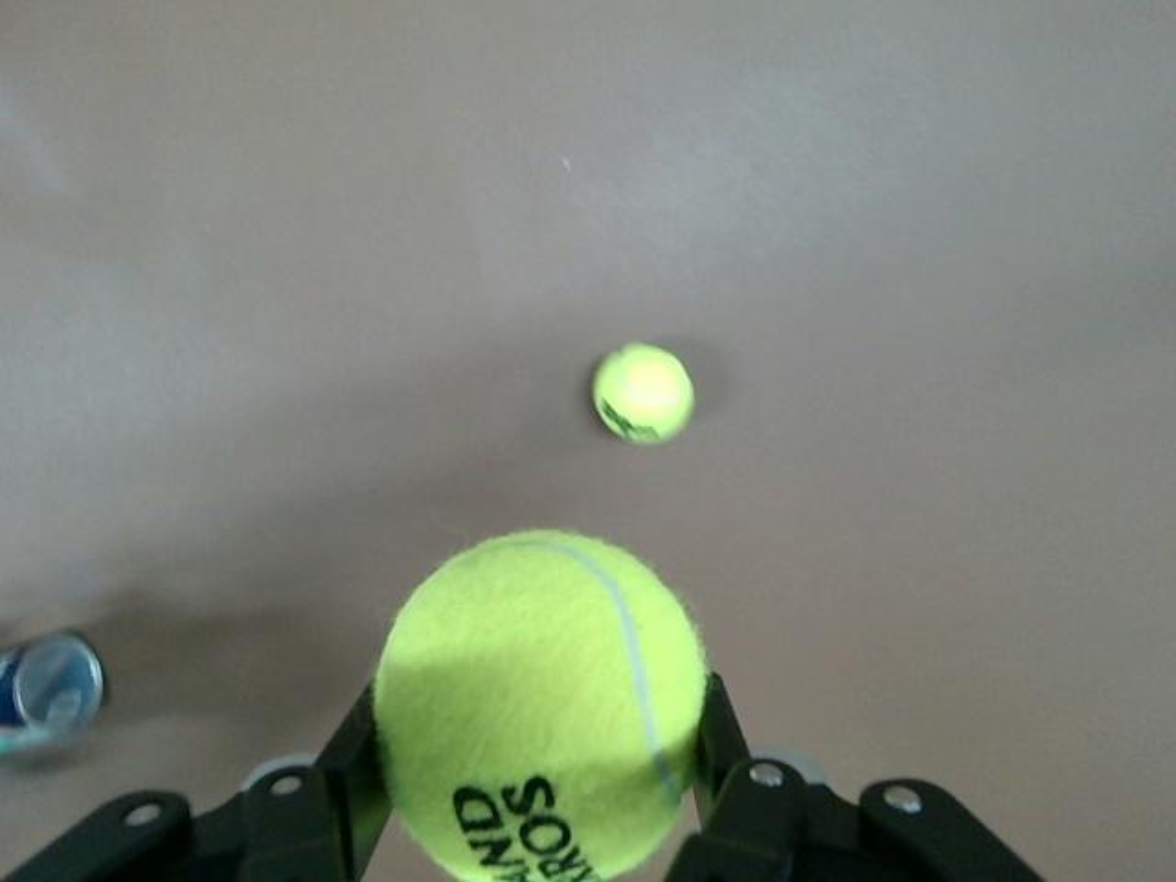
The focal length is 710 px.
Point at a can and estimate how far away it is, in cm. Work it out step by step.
Location: (50, 675)
Endpoints: (33, 641), (58, 735)
Apparent size = √((58 − 33)² + (735 − 641)²) = 97 px
Physical size ≈ 7.9 cm
Depth = focal length × physical size / apparent size = 710 × 7.9 / 97 = 57.8 cm
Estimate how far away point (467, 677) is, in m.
0.120
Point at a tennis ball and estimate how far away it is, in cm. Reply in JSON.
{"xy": [541, 684], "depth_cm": 11.8}
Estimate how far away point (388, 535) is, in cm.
56.6
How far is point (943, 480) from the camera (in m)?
0.554
